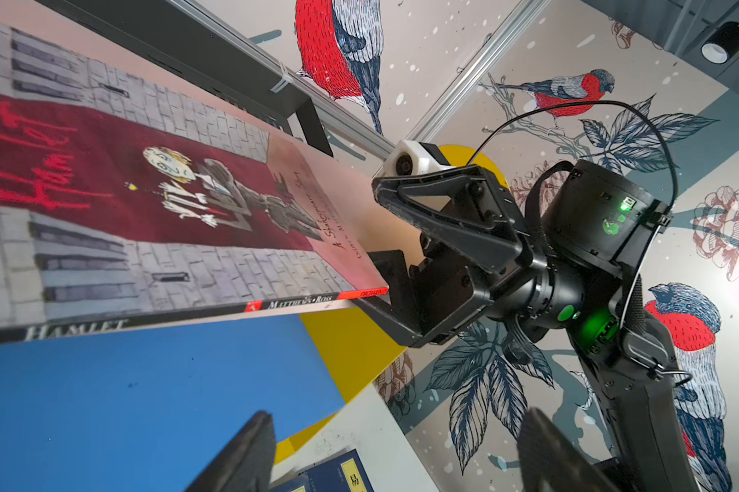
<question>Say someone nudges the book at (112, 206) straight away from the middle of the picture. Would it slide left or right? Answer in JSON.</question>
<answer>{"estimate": "left"}</answer>
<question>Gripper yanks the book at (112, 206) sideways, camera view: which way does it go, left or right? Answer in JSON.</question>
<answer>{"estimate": "right"}</answer>
